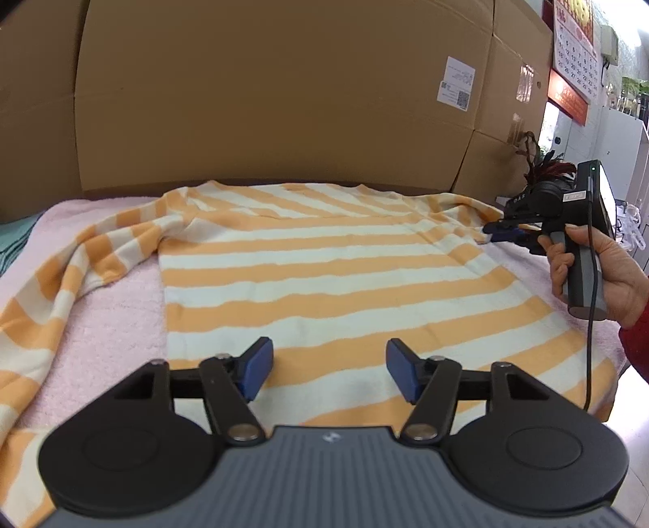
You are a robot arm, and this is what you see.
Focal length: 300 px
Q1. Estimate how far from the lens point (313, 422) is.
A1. About 133 mm.

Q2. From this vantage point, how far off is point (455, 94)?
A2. About 440 mm.

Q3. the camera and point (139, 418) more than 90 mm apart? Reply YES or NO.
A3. NO.

